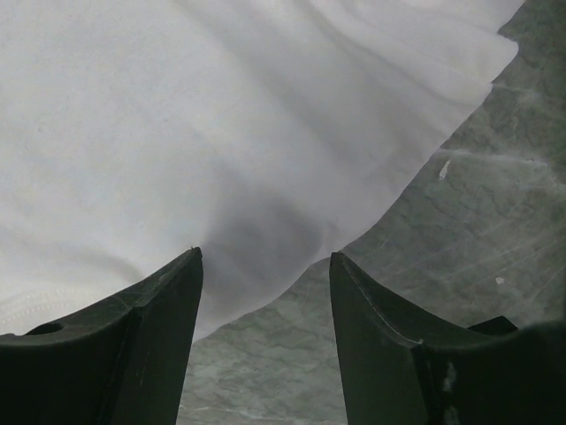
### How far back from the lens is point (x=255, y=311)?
around 18.9 cm

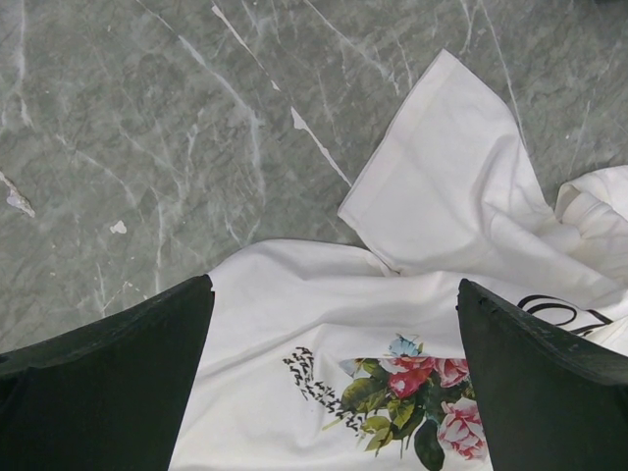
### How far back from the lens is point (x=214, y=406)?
around 36.7 cm

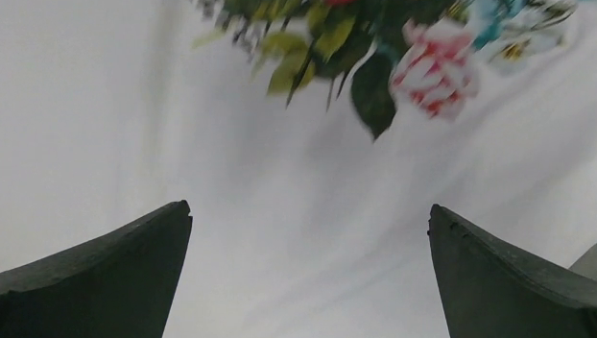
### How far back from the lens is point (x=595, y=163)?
around 23.5 cm

